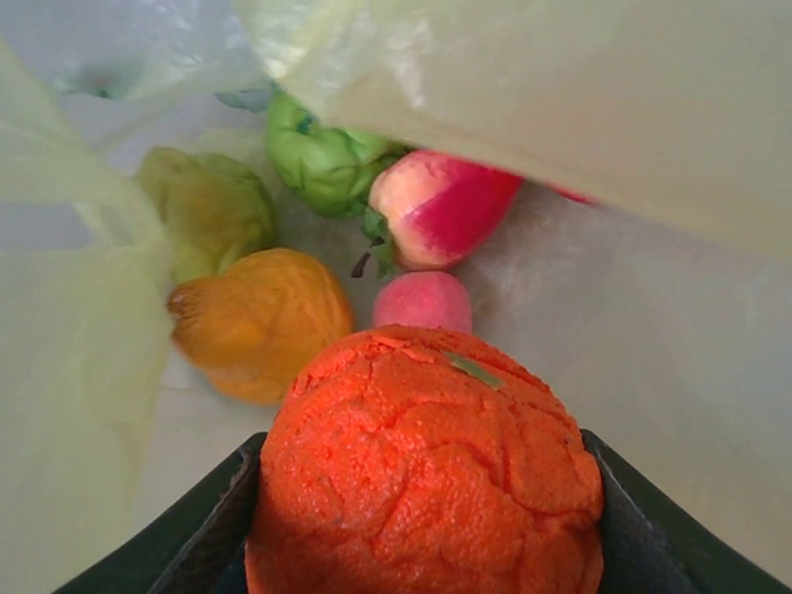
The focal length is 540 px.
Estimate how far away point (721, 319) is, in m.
0.226
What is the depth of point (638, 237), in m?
0.250
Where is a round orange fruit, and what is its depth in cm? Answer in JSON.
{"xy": [426, 464], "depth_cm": 7.1}
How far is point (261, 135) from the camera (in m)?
0.324
